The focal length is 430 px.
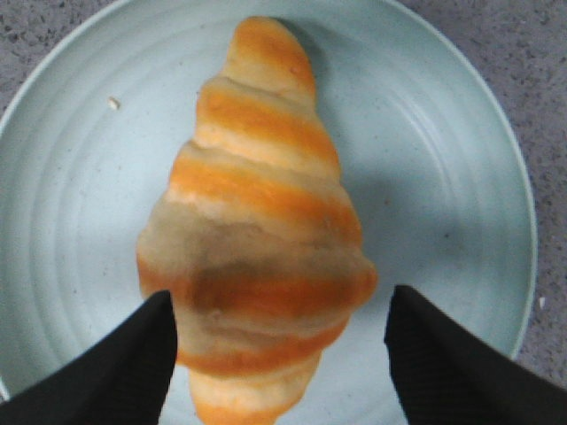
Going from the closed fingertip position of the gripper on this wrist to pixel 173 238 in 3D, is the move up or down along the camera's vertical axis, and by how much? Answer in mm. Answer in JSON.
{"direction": "up", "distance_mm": 21}

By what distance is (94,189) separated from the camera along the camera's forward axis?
0.168 meters

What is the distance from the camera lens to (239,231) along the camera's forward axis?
134 mm

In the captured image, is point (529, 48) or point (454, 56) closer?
point (454, 56)

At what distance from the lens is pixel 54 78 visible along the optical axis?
14.7cm

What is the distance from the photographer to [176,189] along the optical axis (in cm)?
14.3

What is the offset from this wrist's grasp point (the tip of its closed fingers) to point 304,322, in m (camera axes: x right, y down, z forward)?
(0.005, 0.005, 0.017)

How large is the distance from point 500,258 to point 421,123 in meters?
0.065

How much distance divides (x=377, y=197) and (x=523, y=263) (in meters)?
0.062

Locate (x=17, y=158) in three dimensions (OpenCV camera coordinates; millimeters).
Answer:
(-92, -15, 149)

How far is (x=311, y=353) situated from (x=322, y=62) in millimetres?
114

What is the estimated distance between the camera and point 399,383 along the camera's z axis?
0.355 feet

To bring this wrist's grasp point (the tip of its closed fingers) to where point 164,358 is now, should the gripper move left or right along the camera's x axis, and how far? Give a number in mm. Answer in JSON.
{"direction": "left", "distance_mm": 29}

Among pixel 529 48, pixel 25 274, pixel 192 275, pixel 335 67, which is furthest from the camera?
pixel 529 48

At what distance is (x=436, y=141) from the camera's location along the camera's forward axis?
0.607 ft

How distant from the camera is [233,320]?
0.133 m

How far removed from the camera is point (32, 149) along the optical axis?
0.502ft

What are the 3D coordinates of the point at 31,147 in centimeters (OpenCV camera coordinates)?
(-8.9, -1.9, 15.2)

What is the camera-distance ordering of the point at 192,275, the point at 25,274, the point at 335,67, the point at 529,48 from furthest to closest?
the point at 529,48
the point at 335,67
the point at 25,274
the point at 192,275

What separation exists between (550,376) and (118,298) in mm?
197

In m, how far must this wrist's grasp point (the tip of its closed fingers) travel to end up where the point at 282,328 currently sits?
0.018

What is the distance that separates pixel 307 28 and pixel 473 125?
0.077 m

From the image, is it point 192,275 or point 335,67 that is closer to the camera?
point 192,275

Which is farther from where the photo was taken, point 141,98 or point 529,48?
point 529,48

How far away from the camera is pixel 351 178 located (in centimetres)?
18.5

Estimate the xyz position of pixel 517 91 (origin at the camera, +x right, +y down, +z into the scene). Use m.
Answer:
(0.107, -0.052, 0.202)
